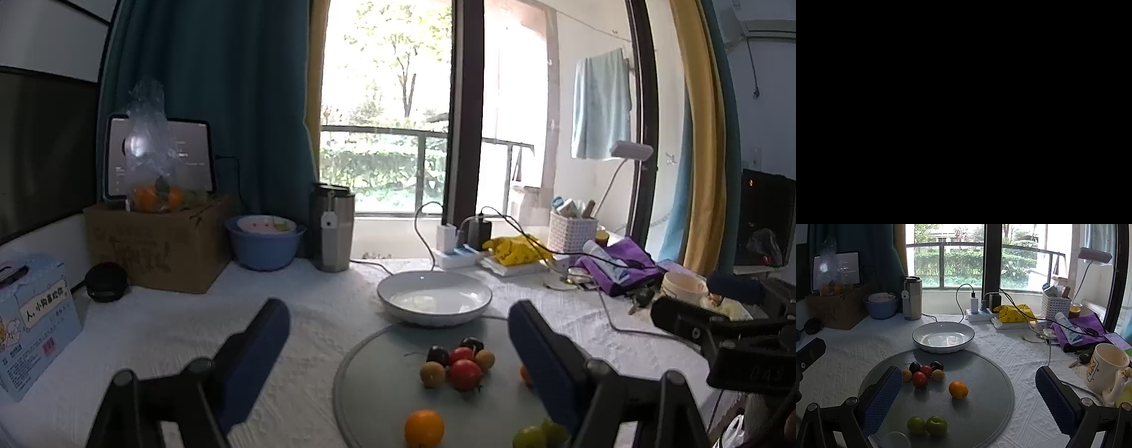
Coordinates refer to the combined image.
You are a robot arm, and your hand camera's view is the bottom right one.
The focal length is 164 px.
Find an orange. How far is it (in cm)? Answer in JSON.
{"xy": [958, 389], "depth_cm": 26.6}
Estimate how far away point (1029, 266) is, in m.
2.10
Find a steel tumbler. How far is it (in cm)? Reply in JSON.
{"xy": [912, 298], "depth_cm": 58.2}
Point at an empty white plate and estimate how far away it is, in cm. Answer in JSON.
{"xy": [943, 336], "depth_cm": 49.6}
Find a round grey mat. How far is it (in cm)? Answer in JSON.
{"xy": [984, 400], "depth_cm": 27.3}
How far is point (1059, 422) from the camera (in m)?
0.07
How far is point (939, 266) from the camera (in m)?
2.07
